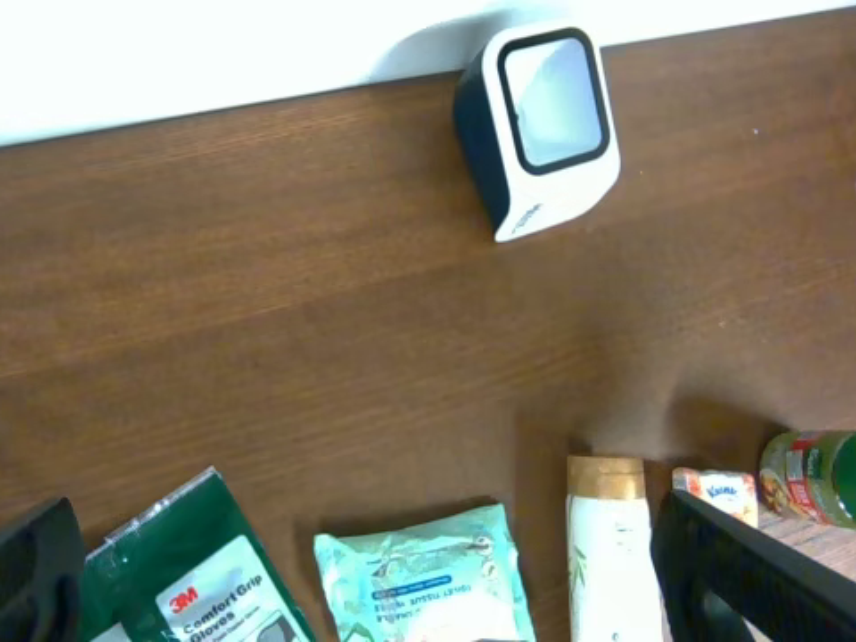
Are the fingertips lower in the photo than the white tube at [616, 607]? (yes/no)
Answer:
no
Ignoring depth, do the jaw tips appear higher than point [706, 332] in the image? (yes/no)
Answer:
no
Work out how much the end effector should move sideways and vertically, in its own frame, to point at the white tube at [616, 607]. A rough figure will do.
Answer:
15 centimetres to the right and 24 centimetres down
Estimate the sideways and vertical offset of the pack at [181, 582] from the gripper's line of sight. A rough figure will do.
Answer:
11 centimetres to the left and 21 centimetres down
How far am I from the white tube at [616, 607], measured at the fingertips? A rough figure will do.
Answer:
33 centimetres
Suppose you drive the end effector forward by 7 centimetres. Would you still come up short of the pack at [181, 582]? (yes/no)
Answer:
yes
